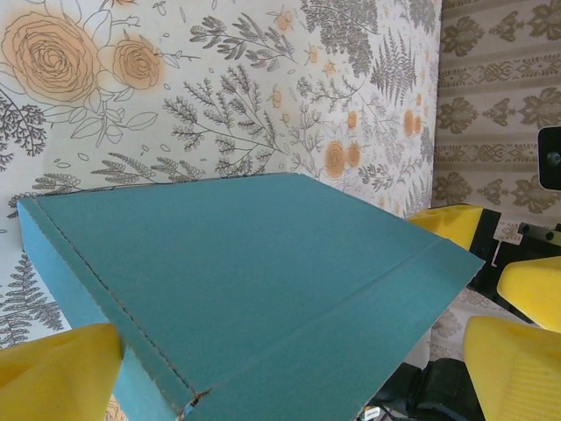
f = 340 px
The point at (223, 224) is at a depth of 0.169 metres.
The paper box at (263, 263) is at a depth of 0.143 metres.
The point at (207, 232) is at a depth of 0.156 metres.
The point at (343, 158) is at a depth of 0.376 metres.
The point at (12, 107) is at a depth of 0.151 metres.
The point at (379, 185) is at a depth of 0.457 metres.
